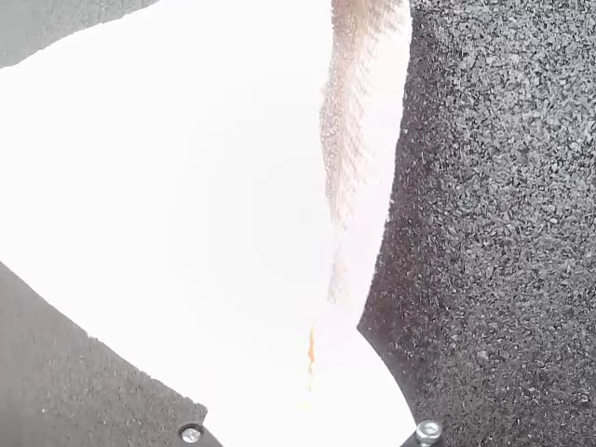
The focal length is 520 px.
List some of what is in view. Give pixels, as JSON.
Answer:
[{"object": "towel", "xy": [187, 168]}]

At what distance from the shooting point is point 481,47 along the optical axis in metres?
0.13

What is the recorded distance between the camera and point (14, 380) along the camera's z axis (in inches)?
11.98

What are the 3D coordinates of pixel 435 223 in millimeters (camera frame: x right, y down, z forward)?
(35, -2, 134)

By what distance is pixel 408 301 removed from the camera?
137 millimetres

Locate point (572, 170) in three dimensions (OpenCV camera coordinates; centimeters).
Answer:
(6.7, -1.6, 11.2)

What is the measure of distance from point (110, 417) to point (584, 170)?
22.5 centimetres

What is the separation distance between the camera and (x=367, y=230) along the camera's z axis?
140mm

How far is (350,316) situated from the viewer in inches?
5.44

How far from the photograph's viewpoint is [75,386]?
0.24 meters

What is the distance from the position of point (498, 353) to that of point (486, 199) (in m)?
0.04

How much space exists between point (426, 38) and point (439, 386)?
0.325ft

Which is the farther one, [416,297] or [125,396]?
[125,396]

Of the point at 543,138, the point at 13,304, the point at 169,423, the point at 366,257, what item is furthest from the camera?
the point at 13,304

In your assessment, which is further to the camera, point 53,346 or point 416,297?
point 53,346

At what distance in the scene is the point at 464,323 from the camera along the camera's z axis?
0.13m

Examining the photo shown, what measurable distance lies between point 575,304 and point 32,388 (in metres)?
0.31

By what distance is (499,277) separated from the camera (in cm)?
12.2
